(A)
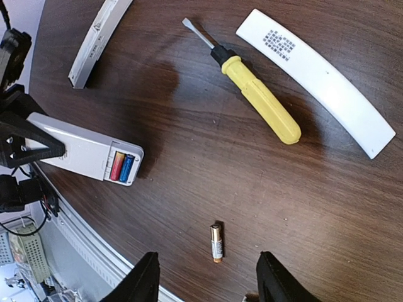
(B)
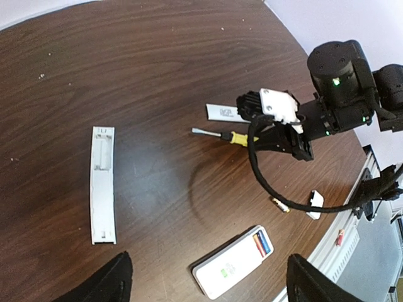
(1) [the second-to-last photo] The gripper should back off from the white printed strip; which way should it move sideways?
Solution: Left.
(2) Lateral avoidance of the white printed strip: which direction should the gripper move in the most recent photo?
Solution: Right.
